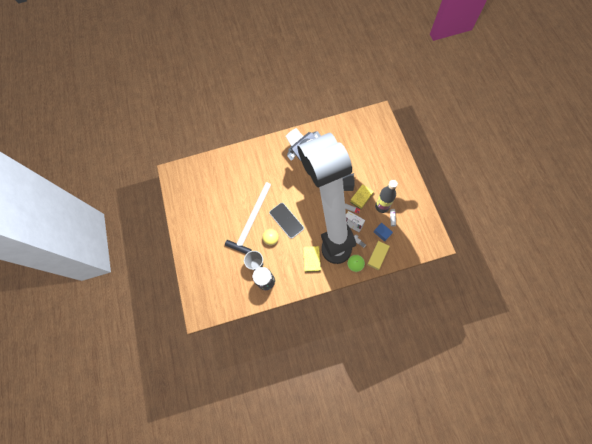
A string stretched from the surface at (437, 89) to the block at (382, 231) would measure 1.6 meters.
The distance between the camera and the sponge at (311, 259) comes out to 1.4 meters.
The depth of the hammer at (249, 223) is 1.5 meters.
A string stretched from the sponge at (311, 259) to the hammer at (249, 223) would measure 0.3 meters.
